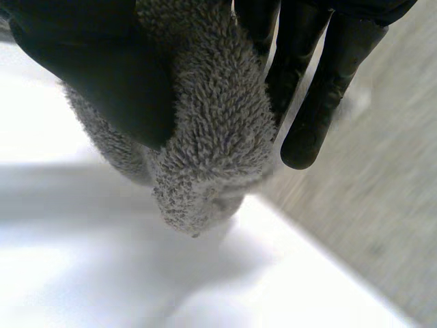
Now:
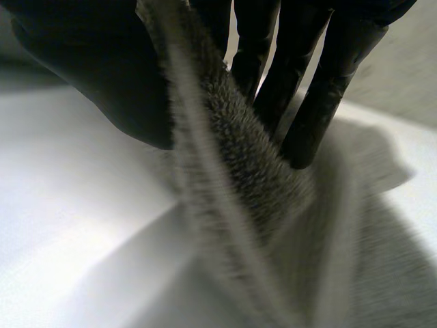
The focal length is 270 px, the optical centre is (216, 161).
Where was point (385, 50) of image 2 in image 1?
[394, 238]
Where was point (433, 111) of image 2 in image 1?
out of view
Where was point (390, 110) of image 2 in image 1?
[389, 301]
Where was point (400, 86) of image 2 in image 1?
[403, 281]
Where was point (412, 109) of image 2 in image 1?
[413, 312]
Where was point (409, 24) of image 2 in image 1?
[423, 224]
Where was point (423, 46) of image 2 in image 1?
[435, 252]
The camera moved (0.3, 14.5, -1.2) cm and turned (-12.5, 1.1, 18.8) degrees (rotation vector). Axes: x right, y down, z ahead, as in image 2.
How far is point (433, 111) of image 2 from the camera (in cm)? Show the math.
Match in image 1: out of view, so can't triangulate
Depth by eye ≈ 54.1 cm
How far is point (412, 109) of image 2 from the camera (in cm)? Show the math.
Match in image 1: (413, 312)
Lens distortion: small
Corrected for the turn = (413, 312) rotated by (12.5, -1.1, -18.8) degrees = (419, 179)
Disparity in y = 179 − 109 = 70 px
Pixels from centre = 179 − 161 = 18 px
Depth = (focal length × move down − pixels from centre × move ahead) / disparity = (270 × 14.5 − 18 × (-1.2)) / 70 = (3915 − (-21.6)) / 70 = 3936.6 / 70 = 56.2 cm
